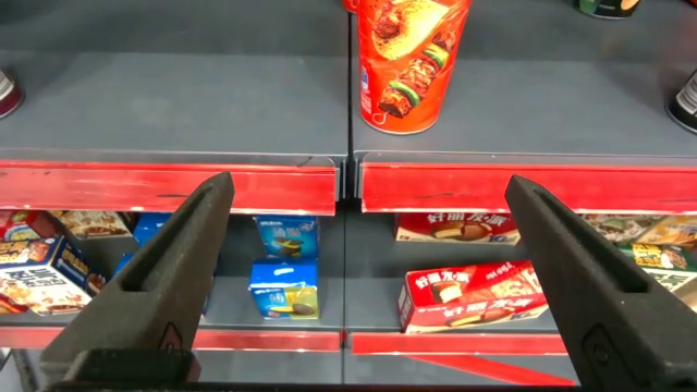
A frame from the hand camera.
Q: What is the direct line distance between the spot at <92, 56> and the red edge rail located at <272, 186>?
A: Around 0.246 m, point to point.
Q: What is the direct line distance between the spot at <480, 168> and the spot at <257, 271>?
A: Around 0.348 m, point to point.
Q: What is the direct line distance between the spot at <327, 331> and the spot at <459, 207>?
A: Around 0.377 m, point to point.
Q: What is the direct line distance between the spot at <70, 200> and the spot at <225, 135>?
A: Around 0.134 m, point to point.
